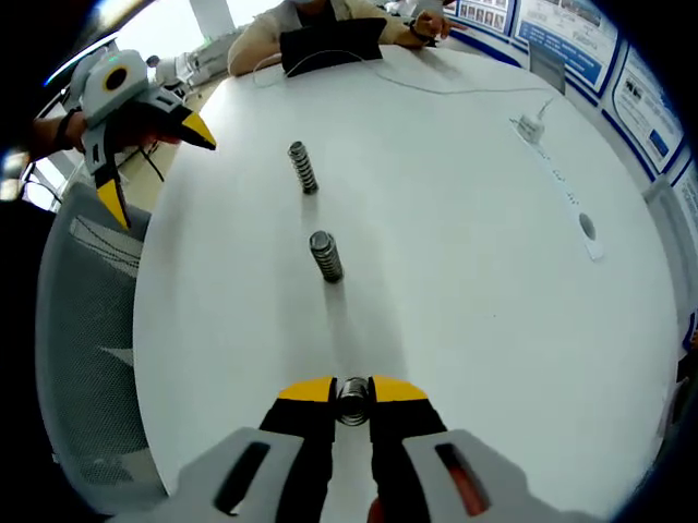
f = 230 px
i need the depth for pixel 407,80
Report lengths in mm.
Looks like 304 mm.
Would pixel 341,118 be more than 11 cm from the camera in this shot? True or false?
True
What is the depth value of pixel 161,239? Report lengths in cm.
It's 21.1 cm away.
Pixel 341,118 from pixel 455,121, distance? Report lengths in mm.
About 158 mm apart.
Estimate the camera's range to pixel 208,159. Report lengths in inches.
About 10.1 in.
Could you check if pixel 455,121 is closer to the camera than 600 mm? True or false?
True
